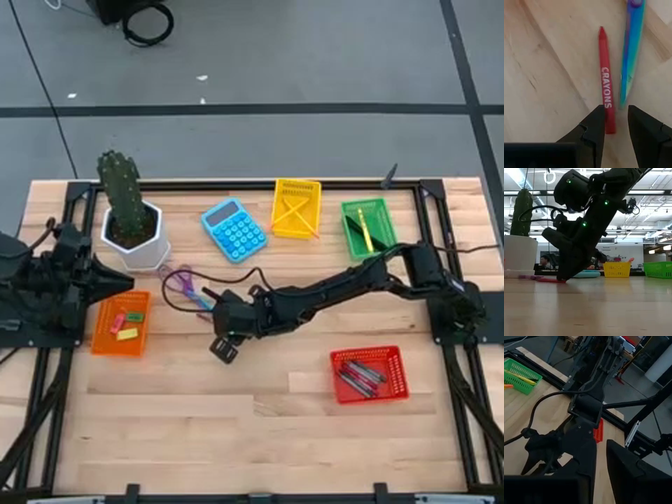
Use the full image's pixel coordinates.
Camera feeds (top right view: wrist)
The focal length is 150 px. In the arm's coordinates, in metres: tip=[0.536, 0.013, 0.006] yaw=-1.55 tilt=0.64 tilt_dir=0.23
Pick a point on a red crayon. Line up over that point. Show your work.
Red crayon: at (606, 88)
Where the gripper would land: (618, 111)
Offset right in the picture: about -0.009 m
Offset up in the picture: about 0.017 m
Picture right, in the arm's axes = (cos(yaw), sin(yaw)) = (cos(-1.55), sin(-1.55)) = (0.021, -1.000)
Picture up, in the arm's axes = (-sin(yaw), cos(yaw)) = (1.000, 0.021)
Move = offset right * picture right + offset up * picture up = -0.009 * (0.021, -1.000) + 0.017 * (1.000, 0.021) = (0.017, 0.009) m
New position = tip + move = (0.536, 0.013) + (0.017, 0.009) = (0.553, 0.022) m
Distance to move = sqrt(0.017^2 + 0.009^2) = 0.019 m
Lined up before the move (within 0.02 m)? 0.019 < 0.02, so yes
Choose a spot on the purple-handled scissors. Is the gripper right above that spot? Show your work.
Purple-handled scissors: at (632, 51)
Where the gripper would land: (618, 111)
Offset right in the picture: about 0.013 m
Offset up in the picture: about 0.046 m
Picture right, in the arm's axes = (cos(yaw), sin(yaw)) = (cos(-1.55), sin(-1.55)) = (0.021, -1.000)
Picture up, in the arm's axes = (-sin(yaw), cos(yaw)) = (1.000, 0.021)
Move = offset right * picture right + offset up * picture up = 0.013 * (0.021, -1.000) + 0.046 * (1.000, 0.021) = (0.046, -0.012) m
New position = tip + move = (0.536, 0.013) + (0.046, -0.012) = (0.582, 0.001) m
Distance to move = sqrt(0.046^2 + (-0.012)^2) = 0.048 m
Lined up (within 0.02 m)? 0.048 >= 0.02, so no
